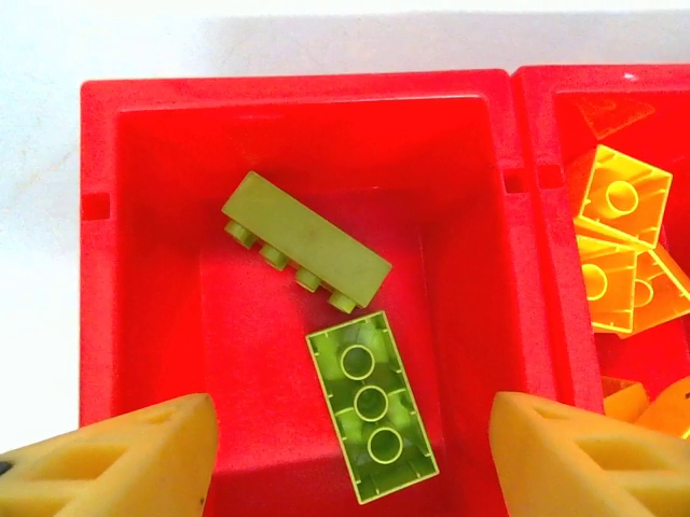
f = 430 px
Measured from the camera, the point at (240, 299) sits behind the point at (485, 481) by 4.1 centimeters.
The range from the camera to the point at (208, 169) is 15.2 centimeters.
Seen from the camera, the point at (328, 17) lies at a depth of 20.4 centimeters.
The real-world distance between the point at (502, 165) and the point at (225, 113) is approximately 7.9 centimeters.
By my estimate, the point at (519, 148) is 12.0 centimeters from the camera.
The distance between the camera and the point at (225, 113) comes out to 11.8 centimeters.
